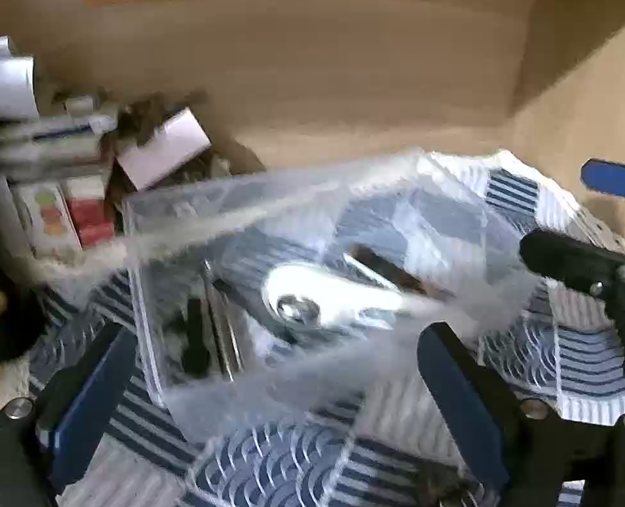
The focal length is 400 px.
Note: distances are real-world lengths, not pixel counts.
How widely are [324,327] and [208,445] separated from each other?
10.9 cm

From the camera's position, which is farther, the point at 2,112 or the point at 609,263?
the point at 2,112

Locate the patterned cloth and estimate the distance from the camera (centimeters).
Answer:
(245, 479), 19.0 centimeters

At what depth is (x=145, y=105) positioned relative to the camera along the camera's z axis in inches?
11.22

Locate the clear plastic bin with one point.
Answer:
(277, 281)

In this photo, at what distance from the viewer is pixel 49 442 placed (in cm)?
6.1

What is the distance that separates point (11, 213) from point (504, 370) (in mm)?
365

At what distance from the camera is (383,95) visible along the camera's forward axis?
0.408 m

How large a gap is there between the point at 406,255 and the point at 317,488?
212 millimetres

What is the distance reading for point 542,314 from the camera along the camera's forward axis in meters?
0.301

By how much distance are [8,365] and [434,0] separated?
0.517 metres

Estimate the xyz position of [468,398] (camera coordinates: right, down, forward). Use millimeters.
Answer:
(38, 35, 85)

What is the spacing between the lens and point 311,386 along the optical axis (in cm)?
19.7

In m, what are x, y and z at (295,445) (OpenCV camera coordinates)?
(-0.008, 0.111, 0.208)

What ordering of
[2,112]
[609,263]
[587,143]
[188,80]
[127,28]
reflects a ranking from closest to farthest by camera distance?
1. [609,263]
2. [2,112]
3. [127,28]
4. [188,80]
5. [587,143]

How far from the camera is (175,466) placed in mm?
188

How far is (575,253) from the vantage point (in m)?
0.121

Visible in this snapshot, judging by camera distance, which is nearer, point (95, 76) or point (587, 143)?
point (95, 76)

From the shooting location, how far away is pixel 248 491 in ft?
0.606
